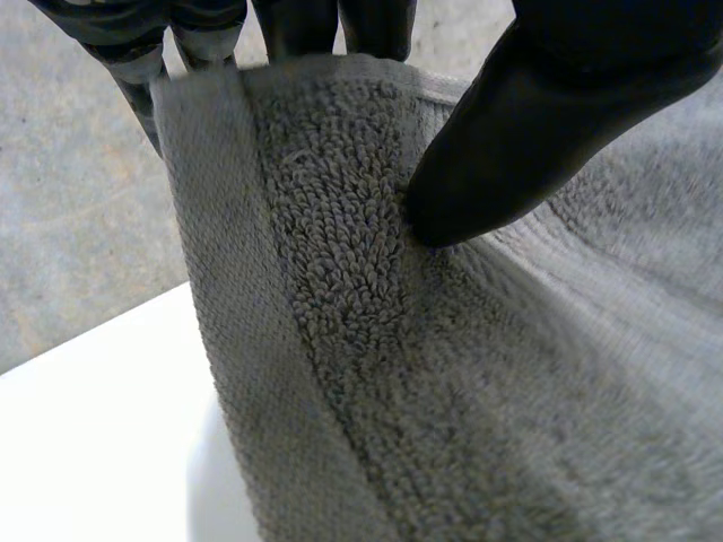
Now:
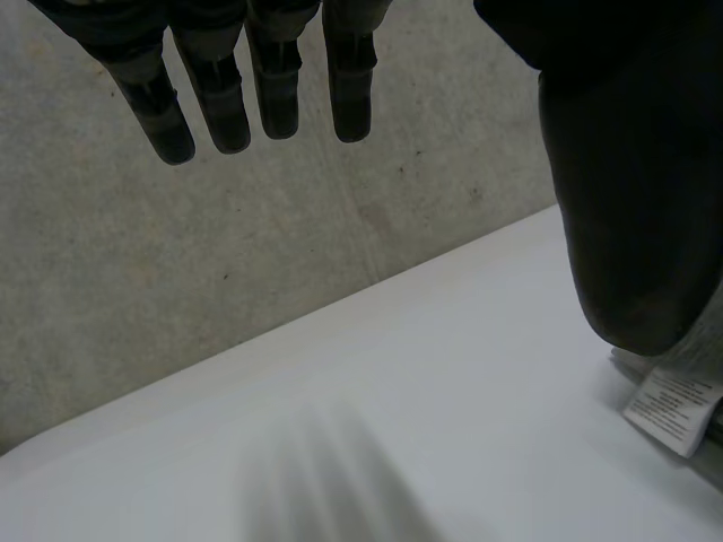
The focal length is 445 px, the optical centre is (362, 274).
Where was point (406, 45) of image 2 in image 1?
out of view
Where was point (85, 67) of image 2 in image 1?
out of view
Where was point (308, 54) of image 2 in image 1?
out of view
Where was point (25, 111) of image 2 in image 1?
out of view
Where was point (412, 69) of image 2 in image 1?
out of view
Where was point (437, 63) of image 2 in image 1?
out of view
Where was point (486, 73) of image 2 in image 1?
out of view
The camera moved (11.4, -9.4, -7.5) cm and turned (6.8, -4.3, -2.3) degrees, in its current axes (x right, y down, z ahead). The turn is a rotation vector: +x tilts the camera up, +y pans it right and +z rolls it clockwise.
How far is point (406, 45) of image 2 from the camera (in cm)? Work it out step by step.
In image 1: out of view, so can't triangulate
Estimated depth ≈ 69.4 cm
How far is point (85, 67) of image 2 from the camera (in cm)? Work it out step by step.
In image 1: out of view, so can't triangulate
Estimated depth ≈ 54.7 cm
